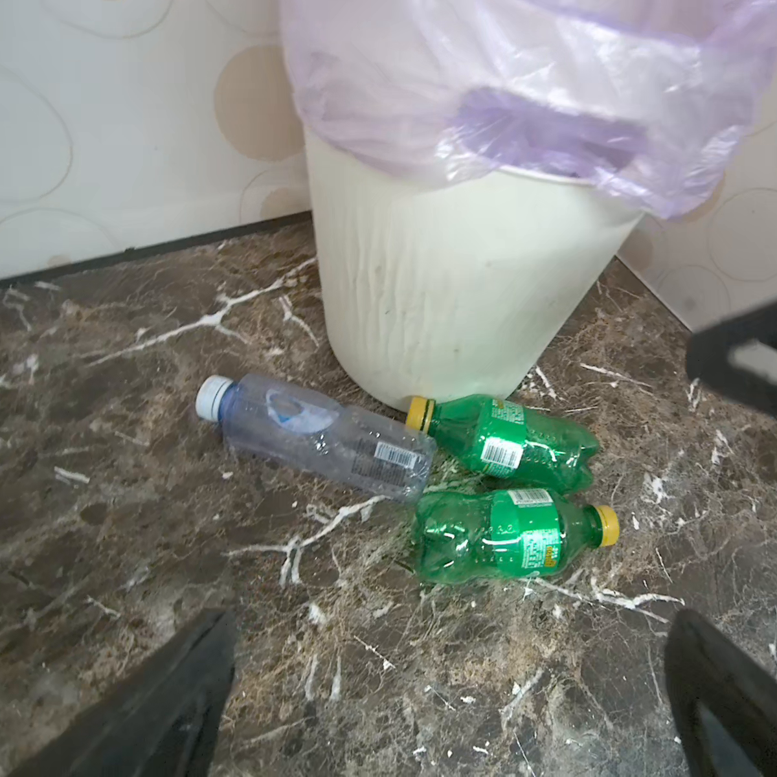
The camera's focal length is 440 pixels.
Prompt: If the green bottle located at column 520, row 532 were knocked directly away from the white cap located at column 218, row 384, would it slide toward the left or right edge of the picture?
(1) right (2) left
Response: (1)

Prompt: If a detector's box slid from the white cap located at column 218, row 384 onto the green bottle located at column 520, row 532 by mistake, did it slide left or right?
(1) left (2) right
Response: (2)

